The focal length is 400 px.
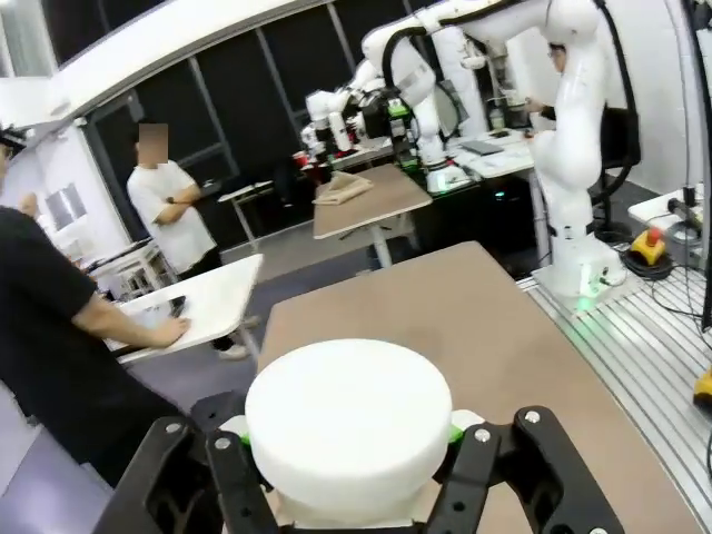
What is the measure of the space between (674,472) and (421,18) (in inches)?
37.86

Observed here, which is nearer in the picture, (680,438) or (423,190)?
(680,438)

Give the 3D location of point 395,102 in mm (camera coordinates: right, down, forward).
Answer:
(68, -283, 623)

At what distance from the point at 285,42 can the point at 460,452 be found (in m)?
4.928

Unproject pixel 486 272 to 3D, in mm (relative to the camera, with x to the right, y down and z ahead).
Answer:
(310, -5, 908)

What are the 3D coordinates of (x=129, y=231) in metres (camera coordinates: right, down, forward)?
(-3.048, -0.572, 4.864)

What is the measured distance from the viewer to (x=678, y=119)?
2106mm

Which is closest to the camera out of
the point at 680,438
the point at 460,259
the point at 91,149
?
the point at 680,438

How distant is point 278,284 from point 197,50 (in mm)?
2967

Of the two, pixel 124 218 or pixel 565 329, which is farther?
pixel 124 218

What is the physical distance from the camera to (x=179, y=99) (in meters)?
4.275

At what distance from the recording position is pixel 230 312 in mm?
1198

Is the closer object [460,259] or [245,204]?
[460,259]

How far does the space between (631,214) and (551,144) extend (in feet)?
1.829

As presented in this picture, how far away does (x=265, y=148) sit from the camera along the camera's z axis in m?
4.646

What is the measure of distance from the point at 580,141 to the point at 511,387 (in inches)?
20.25

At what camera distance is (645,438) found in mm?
522

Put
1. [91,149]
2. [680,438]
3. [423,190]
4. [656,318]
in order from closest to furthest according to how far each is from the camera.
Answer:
1. [680,438]
2. [656,318]
3. [423,190]
4. [91,149]

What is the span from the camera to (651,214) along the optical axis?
3.342 feet

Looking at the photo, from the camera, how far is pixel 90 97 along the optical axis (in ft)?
12.218

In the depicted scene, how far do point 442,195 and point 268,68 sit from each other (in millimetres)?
3381

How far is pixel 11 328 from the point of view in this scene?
672 mm

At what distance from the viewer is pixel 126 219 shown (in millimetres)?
4805
